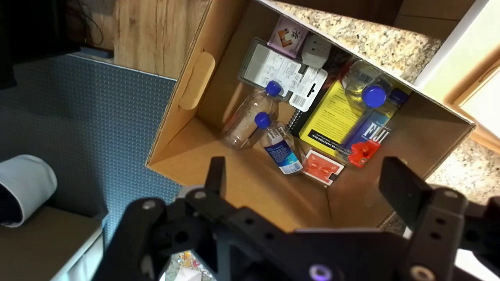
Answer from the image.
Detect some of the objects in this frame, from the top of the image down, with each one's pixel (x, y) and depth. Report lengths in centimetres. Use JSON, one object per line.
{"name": "purple box", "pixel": [288, 36], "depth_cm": 53.5}
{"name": "white power adapter", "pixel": [315, 51], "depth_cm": 55.5}
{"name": "clear plastic bottle", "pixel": [364, 85], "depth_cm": 45.3}
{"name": "cardboard box", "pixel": [208, 89], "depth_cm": 67.6}
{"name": "yellow book", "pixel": [333, 120], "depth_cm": 62.2}
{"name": "clear plastic bottle", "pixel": [240, 132], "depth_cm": 69.4}
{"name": "clear plastic bottle", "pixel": [275, 137], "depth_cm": 64.0}
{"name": "Fiji water bottle", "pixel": [366, 138], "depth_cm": 56.2}
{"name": "red playing card box", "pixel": [325, 170], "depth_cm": 69.9}
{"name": "white cylindrical container", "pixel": [29, 179], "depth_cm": 178.2}
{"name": "cardboard box", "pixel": [53, 242], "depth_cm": 178.7}

